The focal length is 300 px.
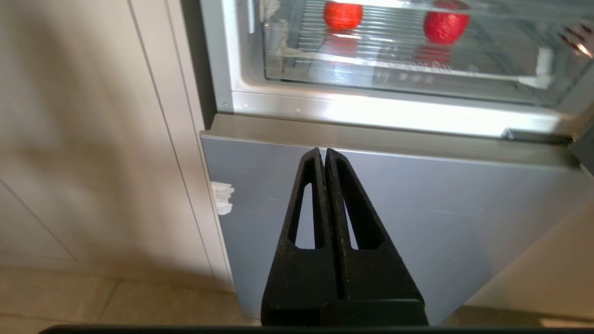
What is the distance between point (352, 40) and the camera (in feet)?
1.558

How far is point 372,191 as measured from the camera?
51.1 centimetres

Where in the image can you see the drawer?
[395, 69]

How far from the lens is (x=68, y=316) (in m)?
0.965

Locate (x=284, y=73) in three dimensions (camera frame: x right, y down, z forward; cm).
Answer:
(-2.2, -14.4, 46.3)

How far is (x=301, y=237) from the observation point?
0.592m

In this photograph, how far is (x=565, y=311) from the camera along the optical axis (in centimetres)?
101.7

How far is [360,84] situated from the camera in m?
0.461

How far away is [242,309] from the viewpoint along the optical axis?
3.064ft

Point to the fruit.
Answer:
[342, 15]

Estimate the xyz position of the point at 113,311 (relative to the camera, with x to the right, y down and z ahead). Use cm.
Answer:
(-61.9, 48.1, 98.0)

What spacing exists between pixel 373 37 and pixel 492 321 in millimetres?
1046

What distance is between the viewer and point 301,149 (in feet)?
1.483
